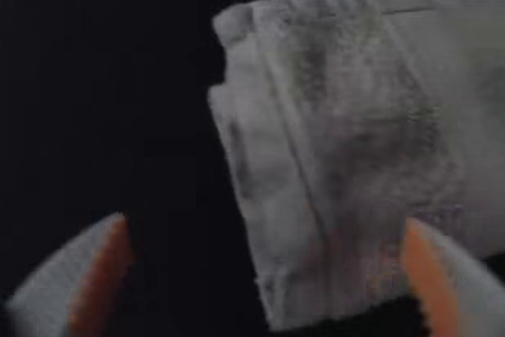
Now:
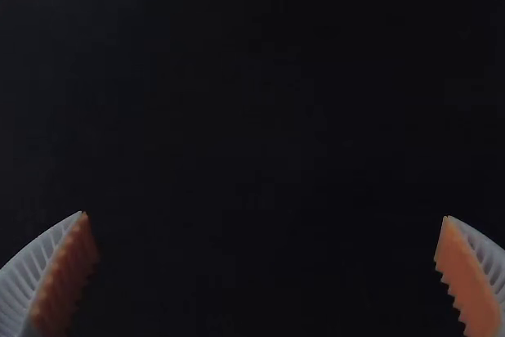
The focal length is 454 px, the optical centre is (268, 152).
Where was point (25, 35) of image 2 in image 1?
out of view
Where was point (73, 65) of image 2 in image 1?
out of view
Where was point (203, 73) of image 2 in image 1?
out of view
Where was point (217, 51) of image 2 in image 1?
out of view
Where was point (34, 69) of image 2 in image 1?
out of view
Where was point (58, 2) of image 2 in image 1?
out of view
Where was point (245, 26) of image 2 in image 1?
out of view
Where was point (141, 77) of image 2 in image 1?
out of view
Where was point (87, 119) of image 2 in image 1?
out of view
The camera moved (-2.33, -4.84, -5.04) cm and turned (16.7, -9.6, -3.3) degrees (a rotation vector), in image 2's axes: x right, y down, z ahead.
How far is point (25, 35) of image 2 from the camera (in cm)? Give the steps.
Same point in image 1: out of view, so can't triangulate
Depth: about 30.1 cm
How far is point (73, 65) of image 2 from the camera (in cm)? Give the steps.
Same point in image 1: out of view, so can't triangulate
Depth: about 28.1 cm
